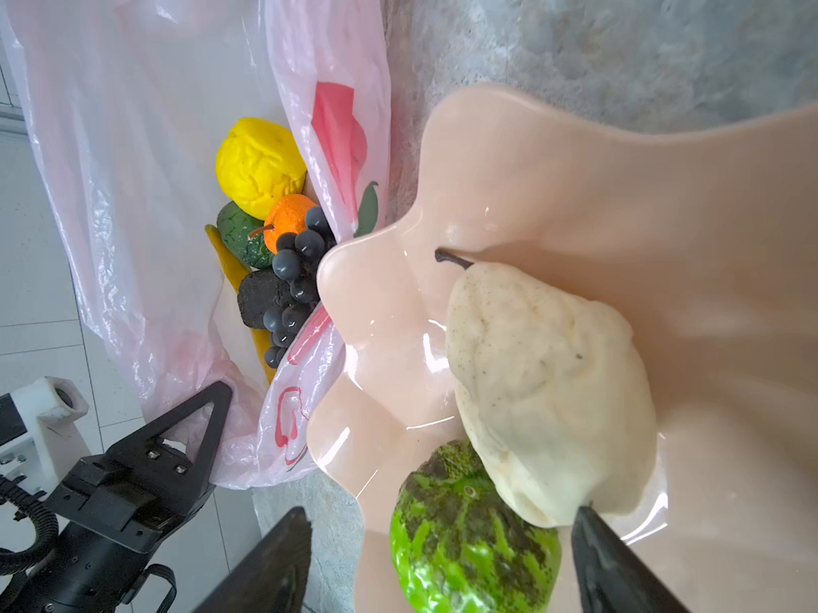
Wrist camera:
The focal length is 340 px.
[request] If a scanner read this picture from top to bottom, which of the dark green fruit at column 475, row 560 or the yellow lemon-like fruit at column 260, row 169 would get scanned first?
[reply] the yellow lemon-like fruit
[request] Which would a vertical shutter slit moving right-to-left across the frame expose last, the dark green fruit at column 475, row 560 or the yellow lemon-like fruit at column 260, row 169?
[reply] the yellow lemon-like fruit
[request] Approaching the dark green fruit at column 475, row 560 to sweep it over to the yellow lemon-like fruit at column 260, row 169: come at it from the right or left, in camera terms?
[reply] right
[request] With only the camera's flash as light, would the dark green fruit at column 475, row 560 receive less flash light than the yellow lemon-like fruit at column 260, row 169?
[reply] no
